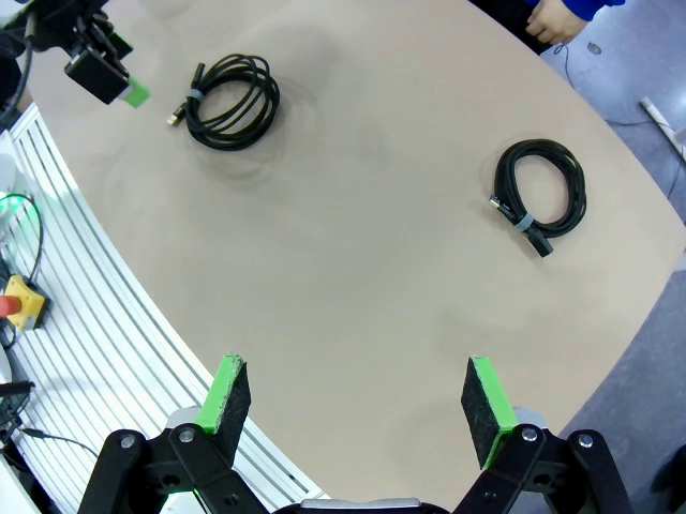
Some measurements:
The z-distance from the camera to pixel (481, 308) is 408 mm.
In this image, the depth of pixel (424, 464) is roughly 389 mm.
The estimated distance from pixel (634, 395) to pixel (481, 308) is 1413 mm.
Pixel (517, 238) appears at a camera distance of 416 mm.
